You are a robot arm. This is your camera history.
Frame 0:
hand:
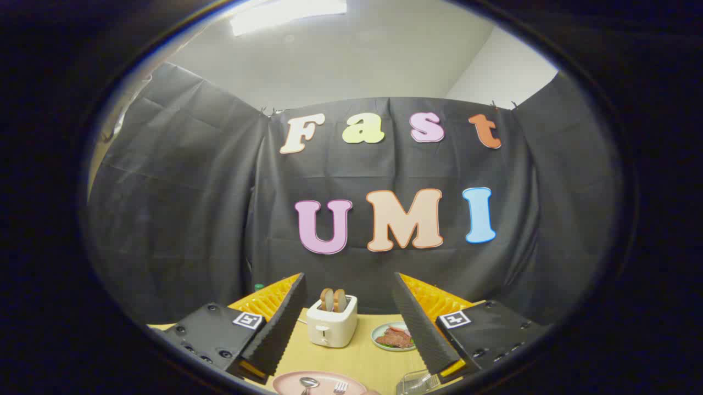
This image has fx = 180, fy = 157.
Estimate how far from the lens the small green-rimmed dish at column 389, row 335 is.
It's about 45.5cm away.
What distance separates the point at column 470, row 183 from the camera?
78.8cm or so.
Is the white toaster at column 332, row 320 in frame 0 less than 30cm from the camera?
no
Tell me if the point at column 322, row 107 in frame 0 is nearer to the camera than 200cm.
yes
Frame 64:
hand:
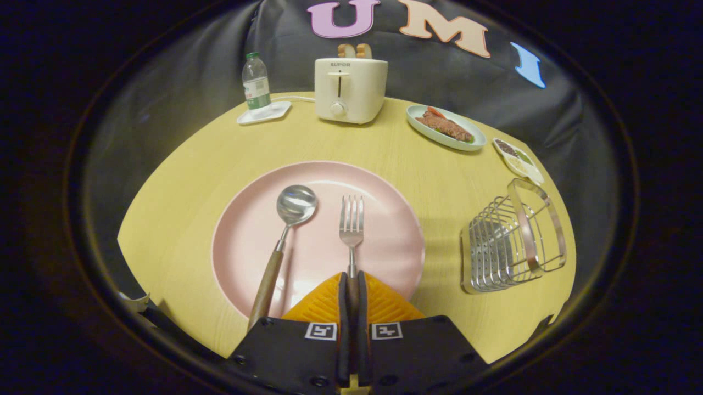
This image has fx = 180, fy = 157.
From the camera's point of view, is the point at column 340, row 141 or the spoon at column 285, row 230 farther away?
The point at column 340, row 141 is deeper.
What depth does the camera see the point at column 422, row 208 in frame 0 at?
The camera is 82.1cm from the point at column 422, row 208 in frame 0.
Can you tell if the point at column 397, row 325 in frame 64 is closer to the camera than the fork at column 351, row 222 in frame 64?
yes
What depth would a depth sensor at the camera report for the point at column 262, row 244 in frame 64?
Around 17.0cm.
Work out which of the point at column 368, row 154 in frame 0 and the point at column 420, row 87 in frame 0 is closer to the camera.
Pretty sure it's the point at column 368, row 154 in frame 0.
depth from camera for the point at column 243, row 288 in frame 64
12.8cm, roughly.
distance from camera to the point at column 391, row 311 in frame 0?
I'd say 74.2cm.
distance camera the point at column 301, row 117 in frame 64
About 37.7cm.
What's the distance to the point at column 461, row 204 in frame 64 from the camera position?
About 23.6cm.
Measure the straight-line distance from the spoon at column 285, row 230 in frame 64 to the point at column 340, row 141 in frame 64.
Around 21.9cm.
